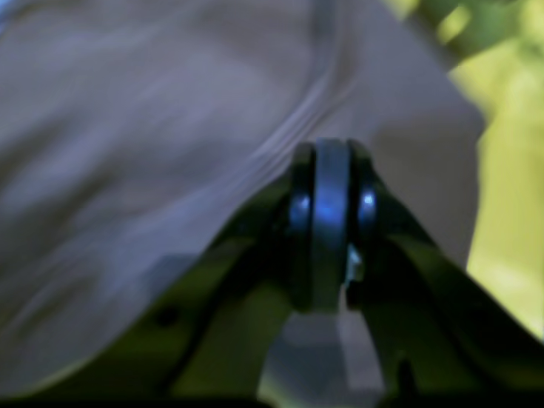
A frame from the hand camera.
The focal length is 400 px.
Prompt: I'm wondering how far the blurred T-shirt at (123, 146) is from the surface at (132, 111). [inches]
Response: 0.7 inches

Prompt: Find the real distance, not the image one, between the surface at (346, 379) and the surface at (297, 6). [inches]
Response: 7.9 inches

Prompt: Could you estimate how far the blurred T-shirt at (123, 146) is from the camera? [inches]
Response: 7.7 inches

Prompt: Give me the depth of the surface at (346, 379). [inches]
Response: 7.5 inches

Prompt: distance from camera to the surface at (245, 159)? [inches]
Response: 8.1 inches

